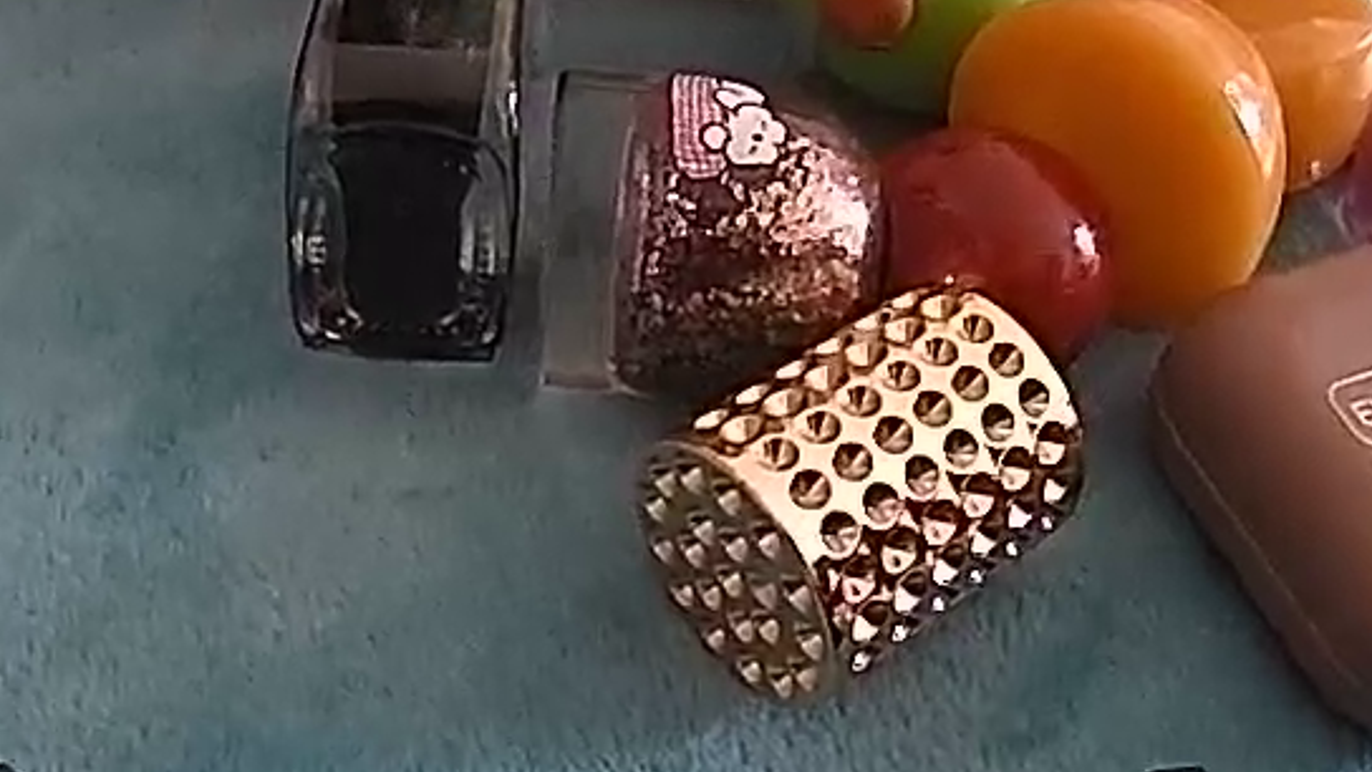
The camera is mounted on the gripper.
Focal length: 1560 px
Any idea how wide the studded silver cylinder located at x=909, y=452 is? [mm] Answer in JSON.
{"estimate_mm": 23}
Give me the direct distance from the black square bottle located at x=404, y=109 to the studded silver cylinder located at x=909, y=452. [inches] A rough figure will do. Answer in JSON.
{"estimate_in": 2}
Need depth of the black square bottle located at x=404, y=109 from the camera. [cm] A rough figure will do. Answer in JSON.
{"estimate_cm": 13}
